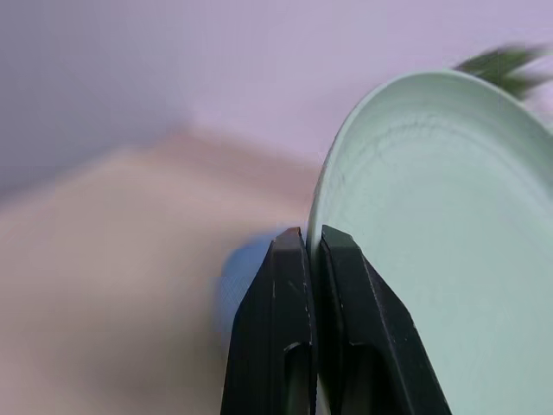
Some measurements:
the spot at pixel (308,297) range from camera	6.7 centimeters
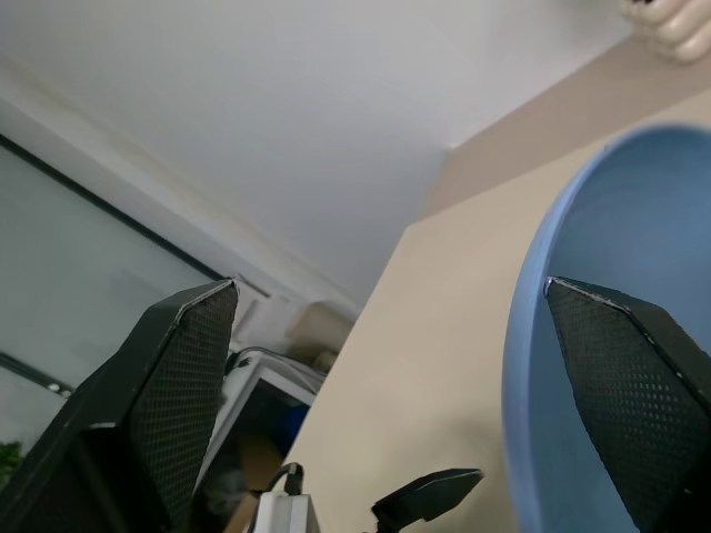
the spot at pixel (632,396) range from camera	7.1 centimeters
